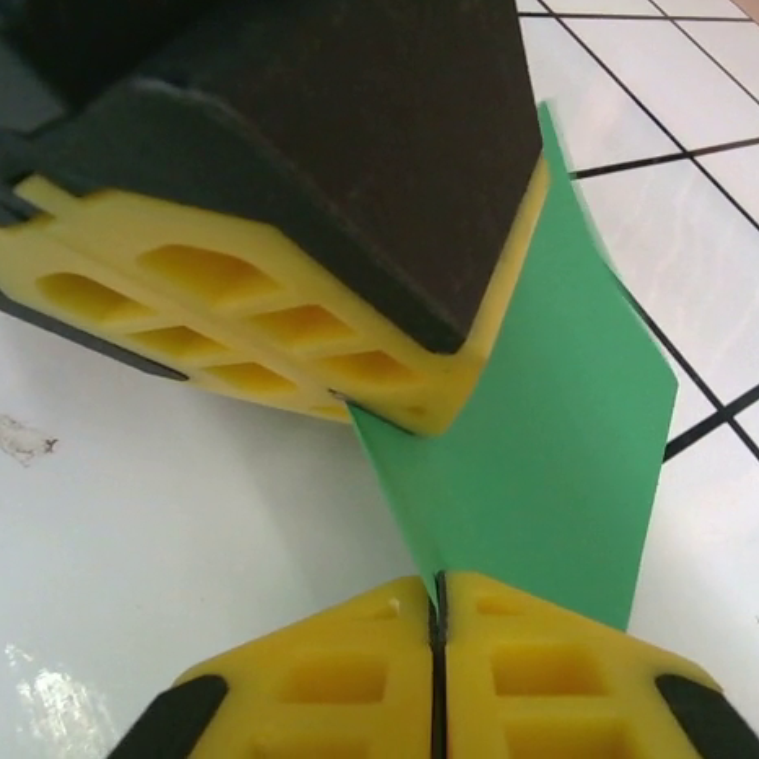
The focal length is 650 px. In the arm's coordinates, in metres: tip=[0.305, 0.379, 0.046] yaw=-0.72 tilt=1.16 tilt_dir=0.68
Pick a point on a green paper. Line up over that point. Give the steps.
Green paper: at (533, 494)
Going straight down, the gripper lands at: (372, 669)
Gap right in the image ≈ 0.030 m
Gap up in the image ≈ 0.034 m
Image right, in the arm's axes = (cos(yaw), sin(yaw)) = (cos(-0.72), sin(-0.72)) = (0.752, -0.659)
Image up, in the arm's axes = (-sin(yaw), cos(yaw)) = (0.659, 0.752)
Move = gap right × image right + gap up × image up = 0.030 × (0.752, -0.659) + 0.034 × (0.659, 0.752) = (0.045, 0.006) m
New position = tip + move = (0.305, 0.379) + (0.045, 0.006) = (0.350, 0.385) m
Distance to move = √(0.045² + 0.006²) = 0.045 m
Lined up already (within 0.02 m)? 0.045 ≥ 0.02, so no
